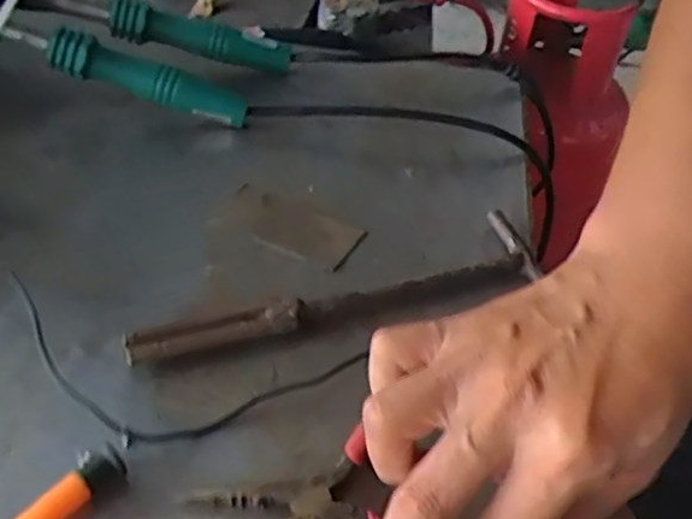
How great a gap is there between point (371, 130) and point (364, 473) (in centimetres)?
25.3

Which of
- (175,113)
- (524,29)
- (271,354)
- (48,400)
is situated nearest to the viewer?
(48,400)

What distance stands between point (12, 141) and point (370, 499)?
1.020 feet

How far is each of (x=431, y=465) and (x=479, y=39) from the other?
8.245 feet

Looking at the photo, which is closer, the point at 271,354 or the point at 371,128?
the point at 271,354

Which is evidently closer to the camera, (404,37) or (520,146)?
(520,146)

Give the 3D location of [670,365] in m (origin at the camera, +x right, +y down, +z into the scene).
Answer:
(0.117, 0.038, 0.271)

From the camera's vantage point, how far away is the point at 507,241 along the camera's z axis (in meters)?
0.434

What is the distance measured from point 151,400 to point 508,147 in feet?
0.976

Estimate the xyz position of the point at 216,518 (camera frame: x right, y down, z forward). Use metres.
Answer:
(-0.053, 0.105, 0.305)

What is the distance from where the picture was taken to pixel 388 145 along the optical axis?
19.55 inches

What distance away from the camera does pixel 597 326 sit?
27.5 centimetres

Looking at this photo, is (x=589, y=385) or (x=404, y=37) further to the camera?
(x=404, y=37)

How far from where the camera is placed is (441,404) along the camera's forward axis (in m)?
0.270

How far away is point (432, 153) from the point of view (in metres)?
0.497

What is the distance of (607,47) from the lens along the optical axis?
48.61 inches

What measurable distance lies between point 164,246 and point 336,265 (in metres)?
0.095

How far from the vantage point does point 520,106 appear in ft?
1.873

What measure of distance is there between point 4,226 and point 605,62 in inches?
42.58

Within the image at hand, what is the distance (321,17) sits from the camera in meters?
0.947

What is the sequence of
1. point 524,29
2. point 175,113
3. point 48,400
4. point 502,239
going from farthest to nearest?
point 524,29 > point 175,113 > point 502,239 > point 48,400

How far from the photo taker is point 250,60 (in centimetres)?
54.6

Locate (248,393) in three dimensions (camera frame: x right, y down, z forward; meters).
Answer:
(-0.045, 0.061, 0.344)
